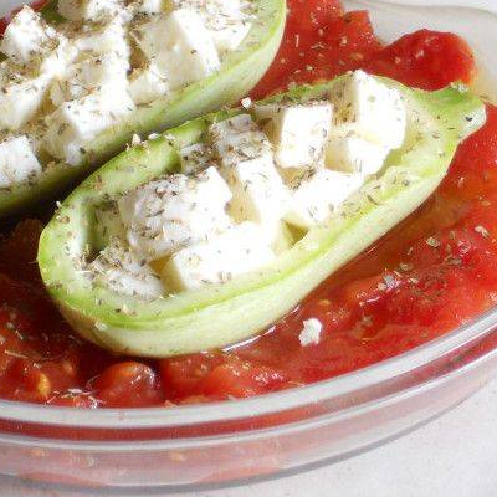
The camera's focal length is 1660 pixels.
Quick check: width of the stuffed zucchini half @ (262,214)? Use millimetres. Something like 58 mm.
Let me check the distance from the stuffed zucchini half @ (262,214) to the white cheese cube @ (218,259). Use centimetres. Approximately 1.8 cm.
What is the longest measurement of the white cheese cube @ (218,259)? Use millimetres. Around 30 mm, longest side.
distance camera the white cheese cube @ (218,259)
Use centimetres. Roughly 44.4 cm.
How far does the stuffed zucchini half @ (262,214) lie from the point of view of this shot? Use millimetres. I'd say 451 mm.
